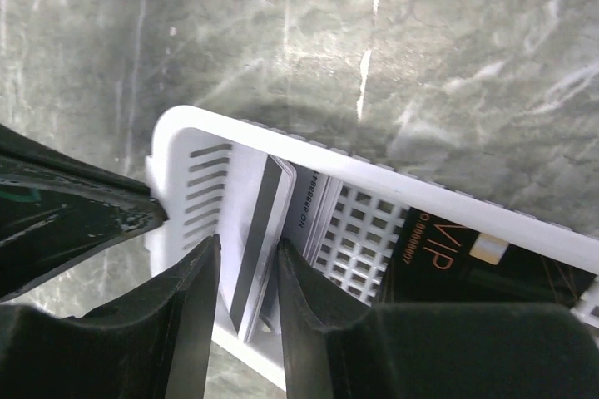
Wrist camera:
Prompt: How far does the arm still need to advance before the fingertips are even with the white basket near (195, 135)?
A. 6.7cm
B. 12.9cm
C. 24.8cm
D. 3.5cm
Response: D. 3.5cm

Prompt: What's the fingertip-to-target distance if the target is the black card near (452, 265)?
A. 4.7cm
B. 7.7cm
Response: B. 7.7cm

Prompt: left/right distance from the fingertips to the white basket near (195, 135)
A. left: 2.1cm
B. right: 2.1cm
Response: A. left: 2.1cm

